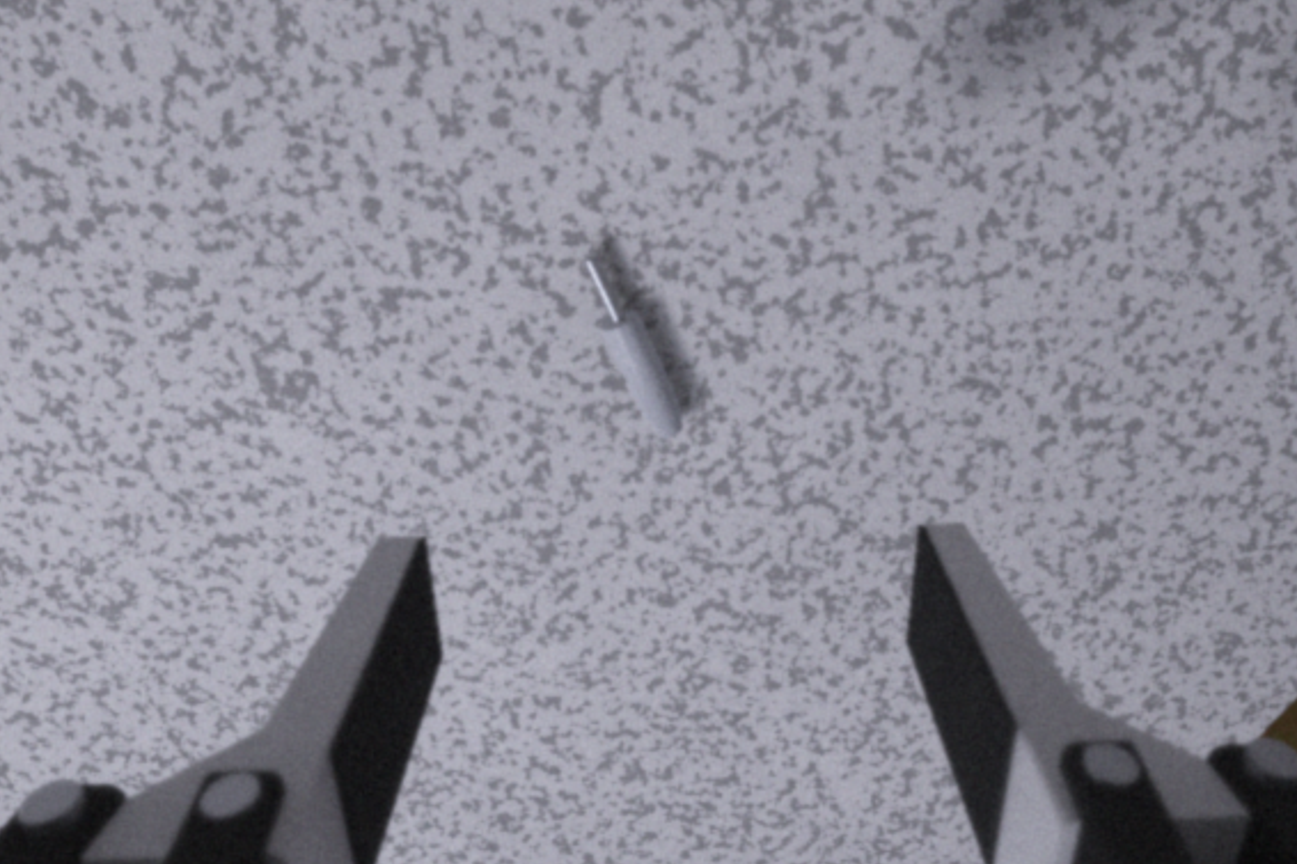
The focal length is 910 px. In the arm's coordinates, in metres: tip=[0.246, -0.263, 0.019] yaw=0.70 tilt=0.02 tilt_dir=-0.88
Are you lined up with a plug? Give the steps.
Plug: at (635, 356)
Spot straight below the gripper: (671, 292)
Error right in the picture ≈ -0.008 m
Error up in the picture ≈ -0.013 m
Picture right, in the arm's axes = (cos(yaw), sin(yaw)) = (cos(0.70), sin(0.70)) = (0.765, 0.644)
Picture up, in the arm's axes = (-sin(yaw), cos(yaw)) = (-0.644, 0.765)
Move = error right × picture right + error up × picture up = -0.008 × (0.765, 0.644) + (-0.013) × (-0.644, 0.765) = (0.002, -0.015) m
Goal = tip + move = (0.246, -0.263) + (0.002, -0.015) = (0.248, -0.278) m
Length of the move = √(0.002² + (-0.015)²) = 0.015 m
Lined up (within 0.02 m)? 0.015 < 0.02, so yes
